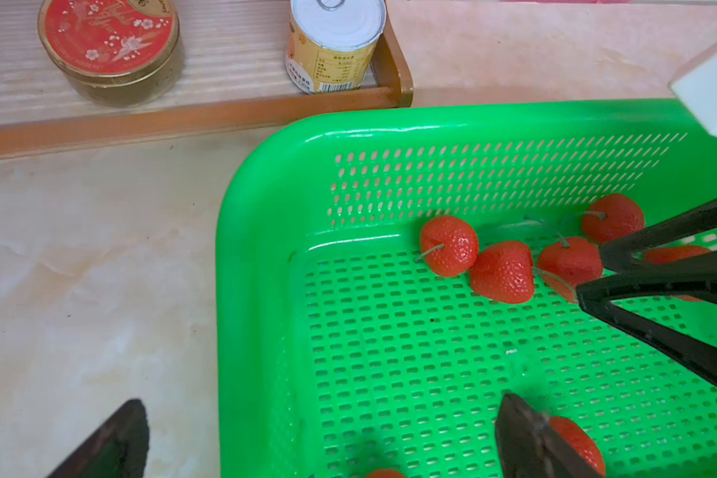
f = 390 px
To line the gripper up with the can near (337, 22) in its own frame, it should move 15 millimeters to the right and 64 millimeters up.
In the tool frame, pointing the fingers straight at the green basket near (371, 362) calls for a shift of 35 millimeters to the right and 114 millimeters down.
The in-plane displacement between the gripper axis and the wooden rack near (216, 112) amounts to 76 millimeters to the left and 7 millimeters up.
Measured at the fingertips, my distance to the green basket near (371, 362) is 166 millimeters.
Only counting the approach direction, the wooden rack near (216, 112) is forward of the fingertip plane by 227 millimeters.
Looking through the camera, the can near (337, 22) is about 292 millimeters away.
